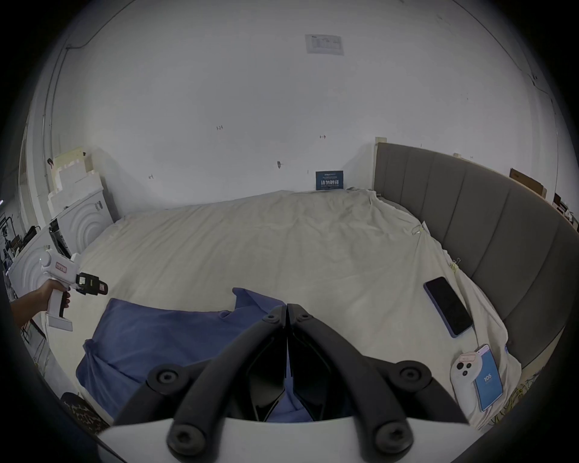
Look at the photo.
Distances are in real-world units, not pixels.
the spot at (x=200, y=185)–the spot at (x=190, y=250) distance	66.2 centimetres.
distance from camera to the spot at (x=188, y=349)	25.4 centimetres.
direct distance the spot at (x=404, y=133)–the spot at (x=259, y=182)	103.2 centimetres.
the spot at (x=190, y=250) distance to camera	55.3 centimetres.
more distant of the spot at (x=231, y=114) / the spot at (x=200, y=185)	The spot at (x=200, y=185).
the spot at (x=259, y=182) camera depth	104.2 centimetres.
